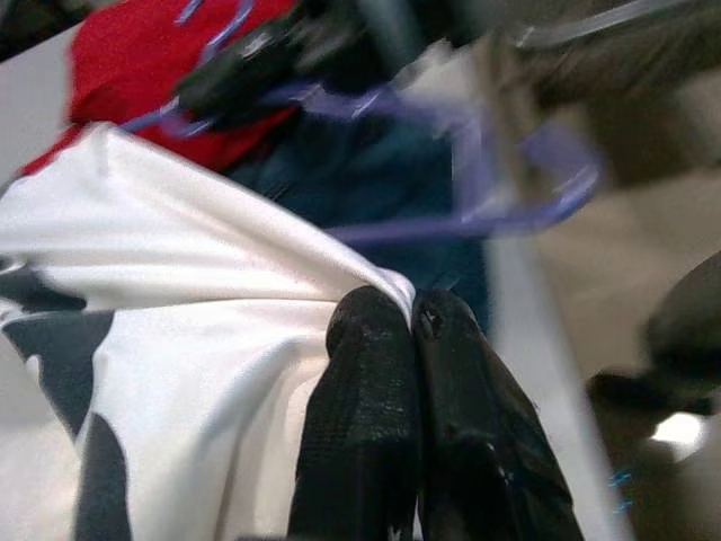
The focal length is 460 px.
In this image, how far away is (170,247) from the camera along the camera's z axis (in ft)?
0.428

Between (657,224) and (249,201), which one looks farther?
(657,224)

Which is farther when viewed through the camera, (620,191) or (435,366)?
(620,191)

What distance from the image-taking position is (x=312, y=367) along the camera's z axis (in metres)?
0.104

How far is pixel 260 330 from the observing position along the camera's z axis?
0.357 ft

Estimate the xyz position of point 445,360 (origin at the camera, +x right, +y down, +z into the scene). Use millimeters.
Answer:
(12, 14, 70)

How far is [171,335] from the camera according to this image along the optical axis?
4.60 inches

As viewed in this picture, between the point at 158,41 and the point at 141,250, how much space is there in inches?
9.68

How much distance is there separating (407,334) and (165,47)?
1.038 feet

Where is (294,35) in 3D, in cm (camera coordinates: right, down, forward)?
(-2.8, -9.4, 18.3)

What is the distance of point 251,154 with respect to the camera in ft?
1.070

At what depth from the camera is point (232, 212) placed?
0.128 metres

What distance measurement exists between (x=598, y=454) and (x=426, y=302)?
0.165 m

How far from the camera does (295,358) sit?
105mm

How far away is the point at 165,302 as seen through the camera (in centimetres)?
12.6

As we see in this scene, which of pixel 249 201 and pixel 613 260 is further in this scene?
pixel 613 260

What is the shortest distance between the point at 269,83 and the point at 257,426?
0.477ft

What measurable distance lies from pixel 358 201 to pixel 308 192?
0.038m

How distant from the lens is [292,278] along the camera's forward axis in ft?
0.376

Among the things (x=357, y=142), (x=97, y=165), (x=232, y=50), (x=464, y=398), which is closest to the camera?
(x=464, y=398)

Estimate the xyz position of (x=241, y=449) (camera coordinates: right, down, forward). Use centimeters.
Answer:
(-2.5, 3.7, 9.3)

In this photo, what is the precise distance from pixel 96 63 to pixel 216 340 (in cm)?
30.3

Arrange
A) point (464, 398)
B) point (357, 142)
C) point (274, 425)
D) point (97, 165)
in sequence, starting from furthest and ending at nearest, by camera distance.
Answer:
point (357, 142) → point (97, 165) → point (274, 425) → point (464, 398)
